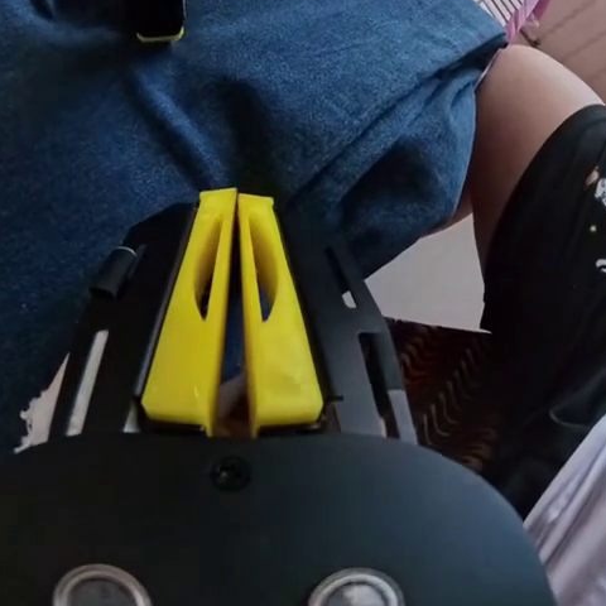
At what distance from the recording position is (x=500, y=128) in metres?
0.345

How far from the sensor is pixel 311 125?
0.616 ft

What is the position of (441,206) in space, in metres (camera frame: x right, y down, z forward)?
(0.099, -0.062, 0.236)

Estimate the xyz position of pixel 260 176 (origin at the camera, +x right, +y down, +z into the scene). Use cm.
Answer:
(-2.2, -6.8, 18.3)

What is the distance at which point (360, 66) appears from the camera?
0.202m

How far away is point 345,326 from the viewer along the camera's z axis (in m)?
0.084

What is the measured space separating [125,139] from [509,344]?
0.380m

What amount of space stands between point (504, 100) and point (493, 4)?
0.151 m

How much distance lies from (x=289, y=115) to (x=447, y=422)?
1.161 feet

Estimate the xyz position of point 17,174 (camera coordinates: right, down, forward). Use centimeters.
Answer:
(-14.9, -5.8, 13.7)

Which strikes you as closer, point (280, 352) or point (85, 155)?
point (280, 352)

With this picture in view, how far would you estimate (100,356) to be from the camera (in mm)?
69

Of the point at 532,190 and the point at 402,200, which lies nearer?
the point at 402,200

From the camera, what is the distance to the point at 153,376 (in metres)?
0.070

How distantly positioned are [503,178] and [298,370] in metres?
0.380

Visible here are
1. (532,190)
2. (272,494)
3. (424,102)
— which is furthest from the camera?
(532,190)

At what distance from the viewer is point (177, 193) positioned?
167mm

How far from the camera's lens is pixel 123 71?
0.152m

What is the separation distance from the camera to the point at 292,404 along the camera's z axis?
0.072m

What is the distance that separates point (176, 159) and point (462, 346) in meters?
0.409

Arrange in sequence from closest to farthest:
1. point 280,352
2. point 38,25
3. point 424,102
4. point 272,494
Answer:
1. point 272,494
2. point 280,352
3. point 38,25
4. point 424,102

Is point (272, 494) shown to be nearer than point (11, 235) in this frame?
Yes

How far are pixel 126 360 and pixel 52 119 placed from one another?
0.161m
